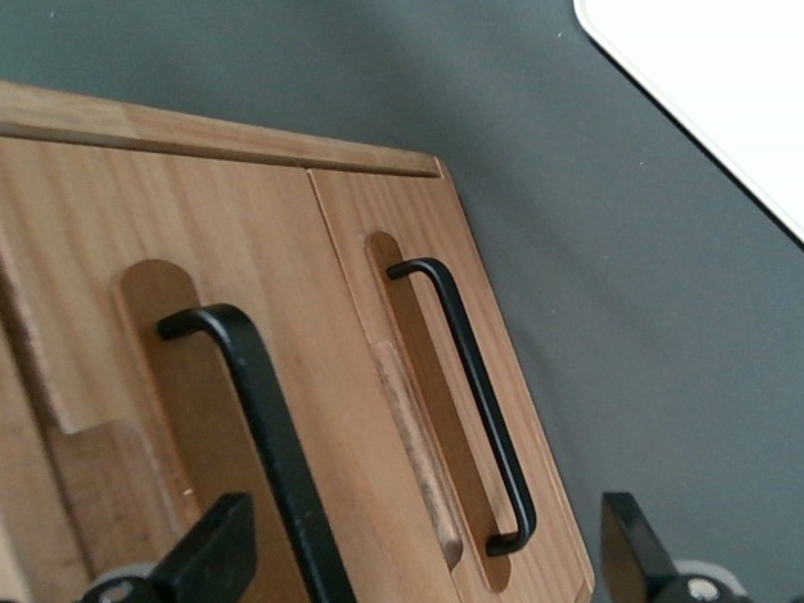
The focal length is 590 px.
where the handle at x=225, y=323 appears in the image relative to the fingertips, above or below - above
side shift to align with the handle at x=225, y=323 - left by 6 cm
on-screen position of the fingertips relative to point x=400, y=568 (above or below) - above
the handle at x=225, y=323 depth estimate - 18 cm
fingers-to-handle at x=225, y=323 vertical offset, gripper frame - up by 4 cm
